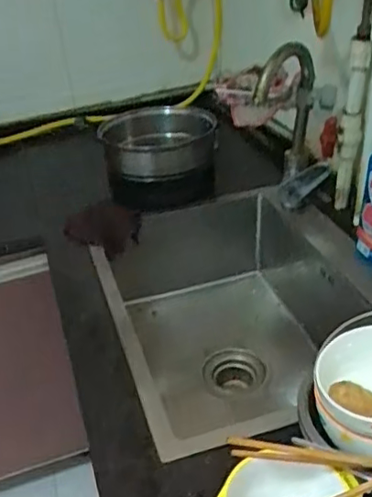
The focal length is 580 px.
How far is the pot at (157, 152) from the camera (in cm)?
121.4
